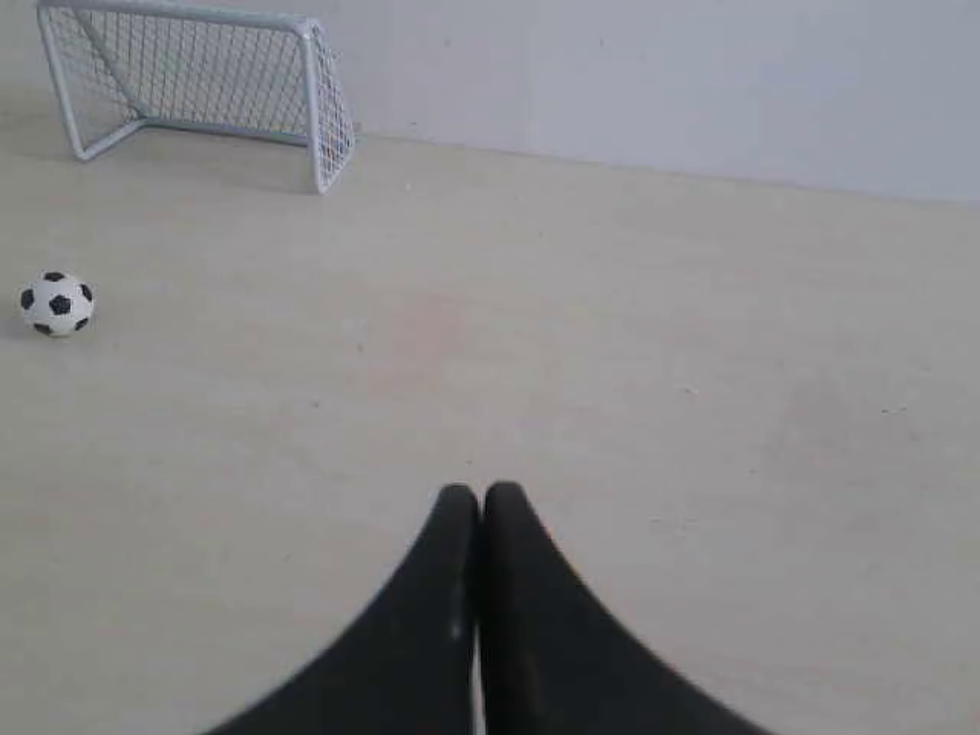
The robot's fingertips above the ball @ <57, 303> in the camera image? no
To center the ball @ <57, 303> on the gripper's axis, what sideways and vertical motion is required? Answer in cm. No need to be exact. 23 centimetres to the left / 5 centimetres down
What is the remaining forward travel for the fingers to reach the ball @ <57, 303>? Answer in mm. 287 millimetres
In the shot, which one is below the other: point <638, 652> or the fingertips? point <638, 652>
